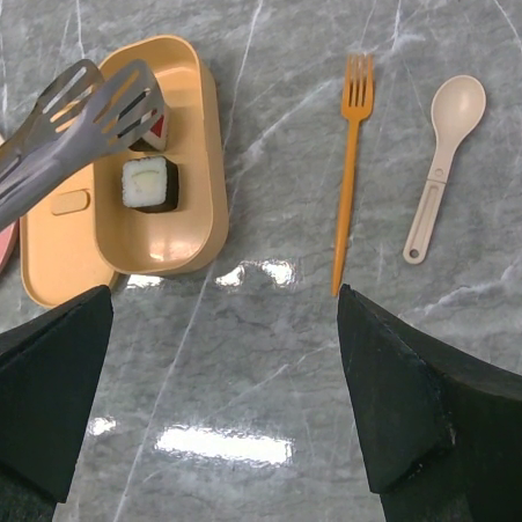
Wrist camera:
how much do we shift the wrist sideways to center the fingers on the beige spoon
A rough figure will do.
right 16 centimeters

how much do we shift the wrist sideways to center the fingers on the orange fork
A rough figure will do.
right 9 centimeters

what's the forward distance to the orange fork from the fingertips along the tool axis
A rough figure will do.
21 centimeters

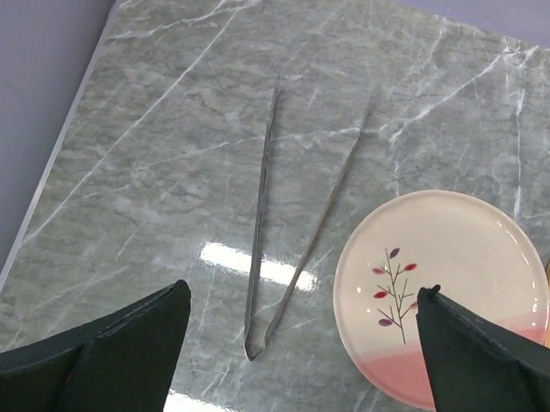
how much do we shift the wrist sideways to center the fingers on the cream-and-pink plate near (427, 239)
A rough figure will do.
right 11 centimeters

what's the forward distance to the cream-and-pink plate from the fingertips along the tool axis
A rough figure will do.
18 centimeters

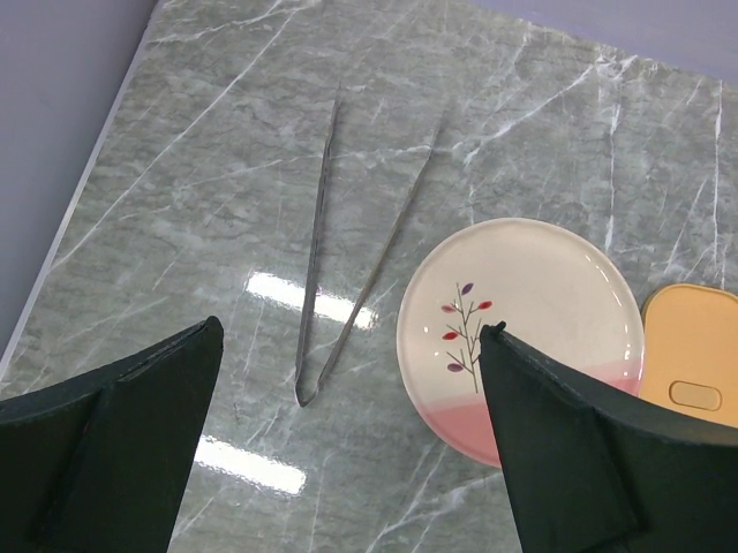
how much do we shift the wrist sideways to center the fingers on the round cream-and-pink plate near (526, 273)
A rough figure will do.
right 14 centimeters

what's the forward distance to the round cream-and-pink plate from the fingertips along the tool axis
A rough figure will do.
17 centimeters

